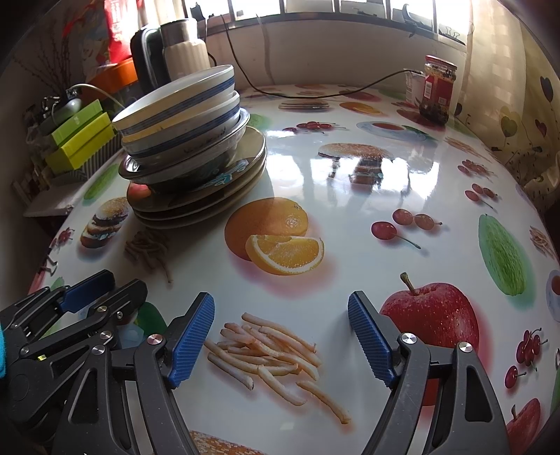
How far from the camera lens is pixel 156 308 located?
0.131m

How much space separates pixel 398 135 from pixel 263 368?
0.319 m

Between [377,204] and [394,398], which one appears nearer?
[394,398]

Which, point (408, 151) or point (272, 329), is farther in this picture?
point (408, 151)

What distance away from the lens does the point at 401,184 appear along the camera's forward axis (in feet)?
0.600

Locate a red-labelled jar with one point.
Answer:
(438, 88)

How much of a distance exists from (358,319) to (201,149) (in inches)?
5.71

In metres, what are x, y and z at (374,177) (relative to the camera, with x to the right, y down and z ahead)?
(0.093, -0.059, 0.192)

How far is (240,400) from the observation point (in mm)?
92

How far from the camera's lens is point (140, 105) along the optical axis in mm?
151

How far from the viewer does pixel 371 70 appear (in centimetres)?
41.1

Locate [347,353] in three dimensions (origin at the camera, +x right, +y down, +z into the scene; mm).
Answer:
(38, 65, 104)

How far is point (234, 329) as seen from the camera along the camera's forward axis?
12.0 centimetres

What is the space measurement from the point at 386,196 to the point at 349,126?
158mm

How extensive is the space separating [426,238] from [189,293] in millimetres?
184

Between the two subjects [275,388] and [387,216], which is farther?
[387,216]

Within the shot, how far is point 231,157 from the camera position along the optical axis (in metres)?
0.176

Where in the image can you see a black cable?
(334,95)

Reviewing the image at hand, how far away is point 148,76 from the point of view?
24.0 cm
